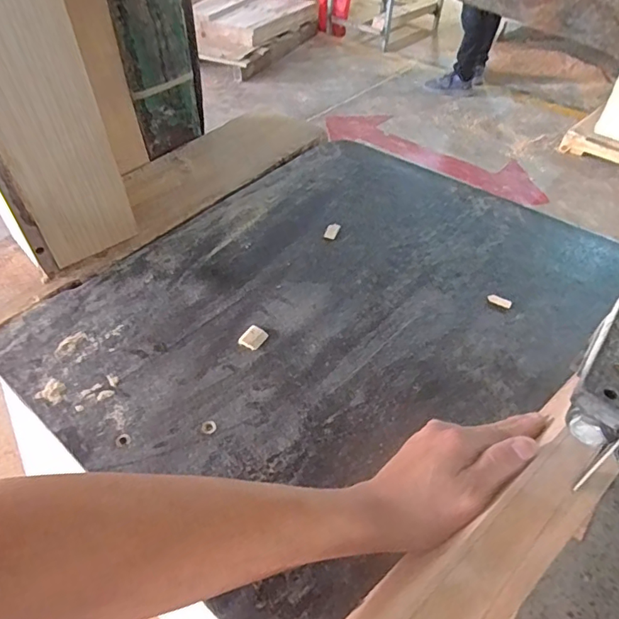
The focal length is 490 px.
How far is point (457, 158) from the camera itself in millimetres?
2181

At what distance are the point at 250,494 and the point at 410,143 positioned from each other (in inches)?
88.41

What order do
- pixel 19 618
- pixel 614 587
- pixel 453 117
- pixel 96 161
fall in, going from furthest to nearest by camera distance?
1. pixel 453 117
2. pixel 96 161
3. pixel 614 587
4. pixel 19 618

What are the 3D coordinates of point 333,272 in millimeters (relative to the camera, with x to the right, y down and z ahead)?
(25, -40, 527)

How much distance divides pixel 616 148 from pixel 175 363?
236.7 cm

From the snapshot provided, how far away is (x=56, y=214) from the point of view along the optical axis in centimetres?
50.7

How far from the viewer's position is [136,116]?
0.655 metres

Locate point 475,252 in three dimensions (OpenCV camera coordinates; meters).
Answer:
(0.186, -0.064, 0.547)

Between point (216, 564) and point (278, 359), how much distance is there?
206 mm

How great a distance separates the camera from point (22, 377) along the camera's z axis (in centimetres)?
43.7

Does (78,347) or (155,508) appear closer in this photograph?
(155,508)

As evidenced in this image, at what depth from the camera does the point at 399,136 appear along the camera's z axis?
2314mm

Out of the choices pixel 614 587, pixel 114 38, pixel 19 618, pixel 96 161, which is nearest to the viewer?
pixel 19 618

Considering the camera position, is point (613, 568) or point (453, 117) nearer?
point (613, 568)

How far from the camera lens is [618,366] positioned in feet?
0.784

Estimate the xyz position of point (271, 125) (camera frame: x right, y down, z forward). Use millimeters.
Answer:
(-59, -284, 753)

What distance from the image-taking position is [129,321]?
1.589 ft

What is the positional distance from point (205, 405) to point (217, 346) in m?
0.063

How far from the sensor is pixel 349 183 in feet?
2.125

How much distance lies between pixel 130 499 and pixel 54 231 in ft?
1.193

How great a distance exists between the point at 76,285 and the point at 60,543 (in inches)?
14.05

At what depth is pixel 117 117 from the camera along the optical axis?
639mm

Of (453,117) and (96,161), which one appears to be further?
(453,117)
